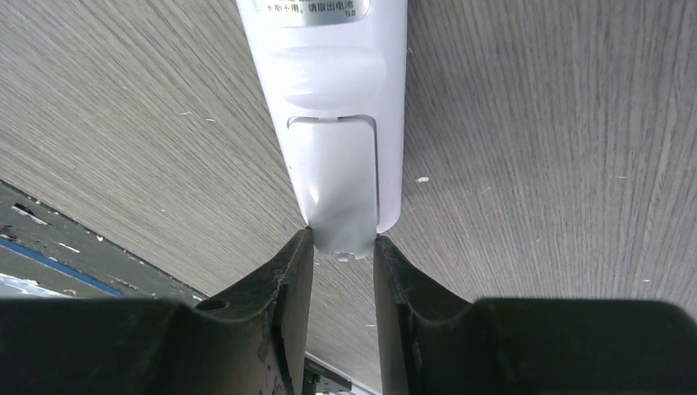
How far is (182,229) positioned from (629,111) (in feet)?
0.704

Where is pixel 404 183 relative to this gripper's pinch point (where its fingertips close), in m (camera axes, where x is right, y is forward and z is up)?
(0.028, 0.012, 0.024)

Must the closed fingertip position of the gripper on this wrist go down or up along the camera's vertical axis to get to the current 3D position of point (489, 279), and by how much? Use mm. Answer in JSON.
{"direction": "down", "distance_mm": 35}

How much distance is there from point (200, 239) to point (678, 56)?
8.81 inches

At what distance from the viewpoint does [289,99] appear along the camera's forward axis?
0.333 feet

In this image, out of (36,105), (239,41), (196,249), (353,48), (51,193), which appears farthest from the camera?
(196,249)

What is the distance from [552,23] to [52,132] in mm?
192

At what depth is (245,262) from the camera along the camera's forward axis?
0.228m

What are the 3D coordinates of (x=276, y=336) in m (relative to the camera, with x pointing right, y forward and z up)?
(-0.014, 0.068, -0.026)

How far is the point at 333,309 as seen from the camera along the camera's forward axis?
0.281 meters

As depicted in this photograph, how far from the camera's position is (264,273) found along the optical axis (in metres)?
0.095

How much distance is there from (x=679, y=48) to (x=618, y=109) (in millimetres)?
23

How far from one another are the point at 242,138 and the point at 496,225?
13.1cm

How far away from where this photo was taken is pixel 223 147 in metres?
0.150

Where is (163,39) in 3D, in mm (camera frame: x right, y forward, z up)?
(-60, 113, 51)

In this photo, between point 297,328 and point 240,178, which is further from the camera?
point 240,178

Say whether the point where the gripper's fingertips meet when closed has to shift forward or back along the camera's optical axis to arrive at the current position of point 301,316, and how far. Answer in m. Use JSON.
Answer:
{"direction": "back", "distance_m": 0.046}

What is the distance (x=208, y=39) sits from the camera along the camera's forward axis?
11.3 cm

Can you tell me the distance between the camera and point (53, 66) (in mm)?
123

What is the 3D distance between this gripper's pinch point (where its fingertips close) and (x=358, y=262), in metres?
0.075

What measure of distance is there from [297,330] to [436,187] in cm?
9.4

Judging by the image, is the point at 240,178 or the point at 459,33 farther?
the point at 240,178

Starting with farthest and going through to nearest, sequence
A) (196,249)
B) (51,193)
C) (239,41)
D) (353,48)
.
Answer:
(196,249)
(51,193)
(239,41)
(353,48)

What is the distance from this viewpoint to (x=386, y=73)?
3.89 inches

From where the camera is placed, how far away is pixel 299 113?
105 millimetres

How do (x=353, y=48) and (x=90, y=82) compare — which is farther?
(x=90, y=82)

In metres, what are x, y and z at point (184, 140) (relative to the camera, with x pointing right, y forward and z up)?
(-0.069, 0.147, 0.024)
